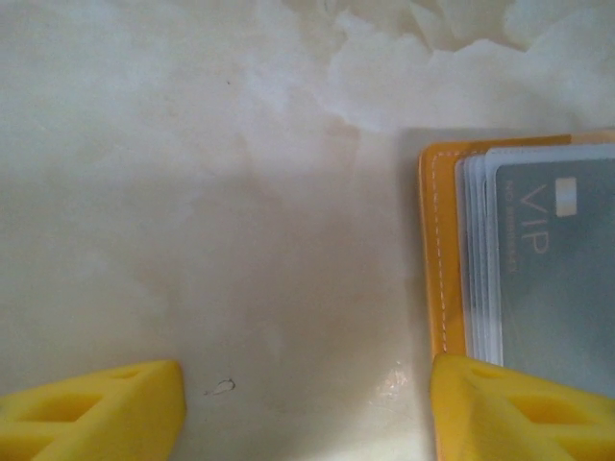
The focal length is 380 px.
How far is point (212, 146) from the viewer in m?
0.093

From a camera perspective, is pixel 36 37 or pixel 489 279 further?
pixel 489 279

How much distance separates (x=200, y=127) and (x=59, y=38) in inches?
1.39

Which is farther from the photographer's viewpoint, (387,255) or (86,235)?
(387,255)

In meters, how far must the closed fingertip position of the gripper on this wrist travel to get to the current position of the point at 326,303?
0.019

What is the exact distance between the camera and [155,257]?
0.296 feet

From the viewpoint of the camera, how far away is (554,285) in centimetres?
10.9

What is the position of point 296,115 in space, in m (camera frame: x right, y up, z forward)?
(-0.001, 0.031, 0.099)

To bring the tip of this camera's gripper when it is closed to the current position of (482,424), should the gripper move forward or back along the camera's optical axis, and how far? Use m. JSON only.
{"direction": "back", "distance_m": 0.026}

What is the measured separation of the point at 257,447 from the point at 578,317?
0.327ft

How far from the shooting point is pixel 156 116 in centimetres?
8.9

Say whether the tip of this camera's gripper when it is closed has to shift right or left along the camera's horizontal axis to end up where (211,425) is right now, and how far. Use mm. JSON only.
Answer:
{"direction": "left", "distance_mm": 23}

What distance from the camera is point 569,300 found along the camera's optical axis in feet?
0.362

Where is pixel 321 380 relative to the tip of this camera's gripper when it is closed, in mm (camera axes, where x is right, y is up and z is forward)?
(5, -6, 9)

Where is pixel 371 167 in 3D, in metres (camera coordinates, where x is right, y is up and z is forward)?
(0.019, 0.018, 0.105)

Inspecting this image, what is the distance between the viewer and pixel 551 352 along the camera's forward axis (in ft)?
0.359

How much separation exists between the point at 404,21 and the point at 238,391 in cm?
11.1

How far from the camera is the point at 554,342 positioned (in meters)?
0.109

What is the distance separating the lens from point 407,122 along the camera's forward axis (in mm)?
108

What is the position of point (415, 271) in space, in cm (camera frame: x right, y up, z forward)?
(3.3, -1.1, 11.0)

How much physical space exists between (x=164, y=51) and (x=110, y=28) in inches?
0.50

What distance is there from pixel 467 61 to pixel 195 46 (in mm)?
79

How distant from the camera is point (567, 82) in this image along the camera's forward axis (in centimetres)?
12.3

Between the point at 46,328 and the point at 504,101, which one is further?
the point at 504,101

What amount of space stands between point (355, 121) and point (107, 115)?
0.203ft
